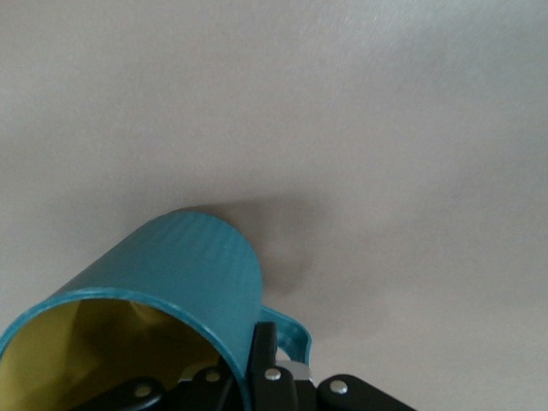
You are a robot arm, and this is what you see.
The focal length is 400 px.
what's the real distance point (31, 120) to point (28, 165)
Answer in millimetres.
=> About 24 mm apart.
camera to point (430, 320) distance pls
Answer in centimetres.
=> Point (430, 320) sits about 22 cm away.
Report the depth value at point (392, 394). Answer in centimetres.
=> It's roughly 23 cm from the lens.
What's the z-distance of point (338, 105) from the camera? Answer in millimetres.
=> It's roughly 193 mm from the lens.
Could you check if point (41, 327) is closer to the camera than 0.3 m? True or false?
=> true
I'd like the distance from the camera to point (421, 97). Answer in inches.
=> 7 in.
